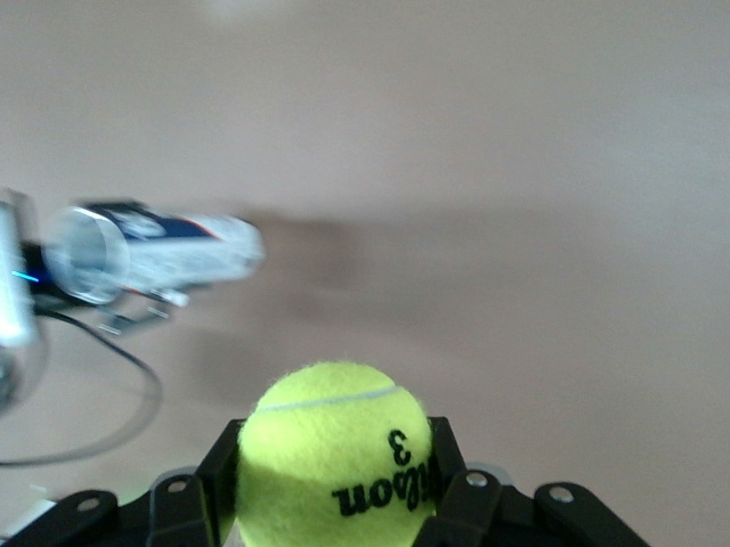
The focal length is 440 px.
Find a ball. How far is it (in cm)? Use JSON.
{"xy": [334, 454], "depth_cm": 10.9}
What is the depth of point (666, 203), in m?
0.353
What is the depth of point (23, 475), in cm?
75.9
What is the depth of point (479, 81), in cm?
39.8
